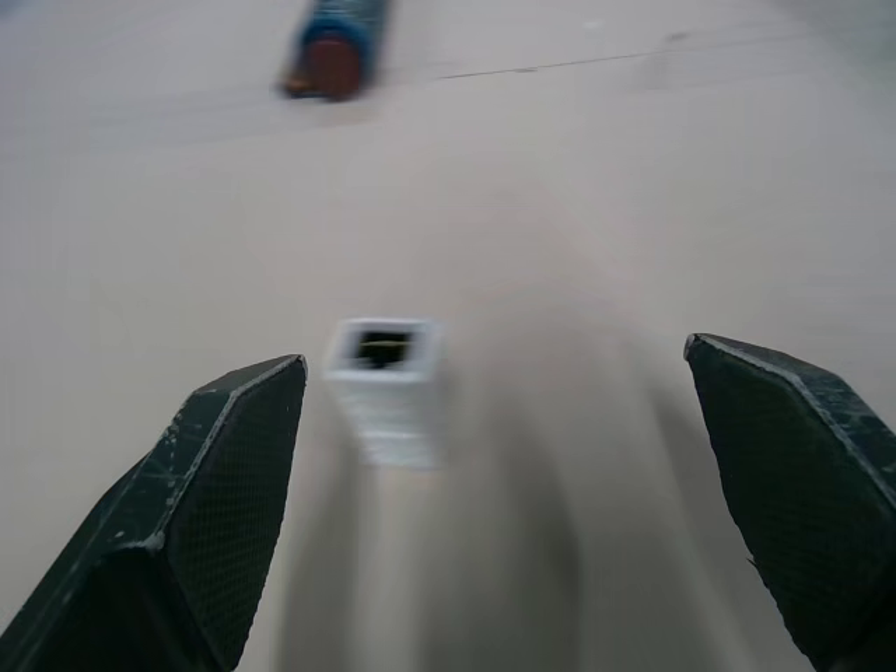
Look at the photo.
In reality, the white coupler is 2cm wide.
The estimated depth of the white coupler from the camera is 10cm.
